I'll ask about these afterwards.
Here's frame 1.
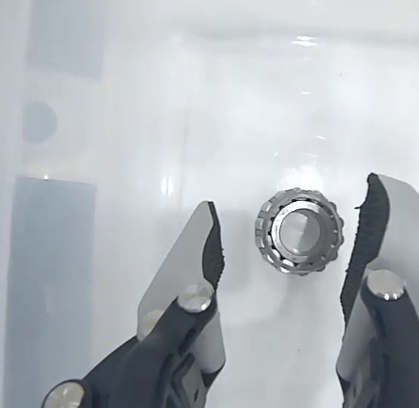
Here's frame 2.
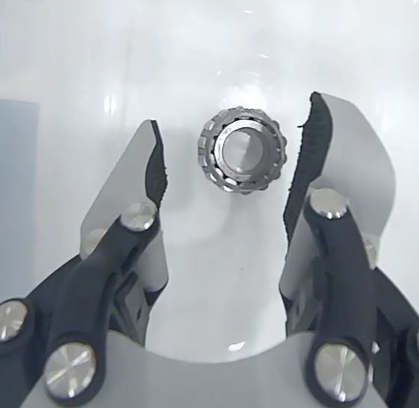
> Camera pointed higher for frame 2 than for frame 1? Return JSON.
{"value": "no"}
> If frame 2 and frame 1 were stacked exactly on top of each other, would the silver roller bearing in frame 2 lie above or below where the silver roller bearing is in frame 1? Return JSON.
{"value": "above"}
